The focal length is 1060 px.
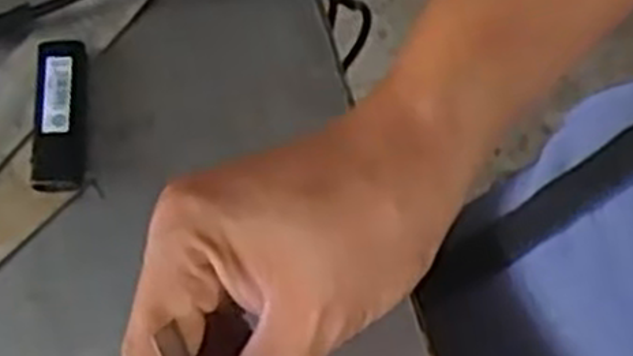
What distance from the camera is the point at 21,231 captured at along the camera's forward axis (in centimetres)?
48.0

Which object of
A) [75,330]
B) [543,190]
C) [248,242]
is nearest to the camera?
[248,242]

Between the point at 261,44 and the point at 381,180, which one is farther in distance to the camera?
the point at 261,44

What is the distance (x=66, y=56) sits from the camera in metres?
0.51

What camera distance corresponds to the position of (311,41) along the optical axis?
548 millimetres

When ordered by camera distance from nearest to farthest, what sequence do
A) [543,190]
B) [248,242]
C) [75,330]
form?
1. [248,242]
2. [75,330]
3. [543,190]

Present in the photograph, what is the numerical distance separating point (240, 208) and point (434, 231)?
0.06 m

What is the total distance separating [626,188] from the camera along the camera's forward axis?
475mm

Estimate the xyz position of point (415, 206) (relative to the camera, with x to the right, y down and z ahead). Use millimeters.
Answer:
(31, 9, 335)

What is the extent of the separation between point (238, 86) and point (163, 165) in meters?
0.06

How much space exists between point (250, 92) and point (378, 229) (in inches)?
8.45

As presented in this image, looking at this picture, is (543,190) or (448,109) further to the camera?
(543,190)

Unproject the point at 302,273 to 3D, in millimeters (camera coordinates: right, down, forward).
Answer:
(-4, 30, 328)

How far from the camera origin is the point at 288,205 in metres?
0.33

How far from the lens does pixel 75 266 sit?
0.47 metres

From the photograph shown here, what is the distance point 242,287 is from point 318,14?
0.25 m

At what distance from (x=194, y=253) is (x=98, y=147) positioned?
0.19 m

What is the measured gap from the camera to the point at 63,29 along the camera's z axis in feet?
1.76

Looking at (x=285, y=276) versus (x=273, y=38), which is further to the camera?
(x=273, y=38)

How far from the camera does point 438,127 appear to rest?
13.38 inches

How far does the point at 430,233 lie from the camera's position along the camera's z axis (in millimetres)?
340

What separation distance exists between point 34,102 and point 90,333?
0.403 ft

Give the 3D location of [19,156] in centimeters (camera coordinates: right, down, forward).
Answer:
(-14.1, -1.0, 49.7)
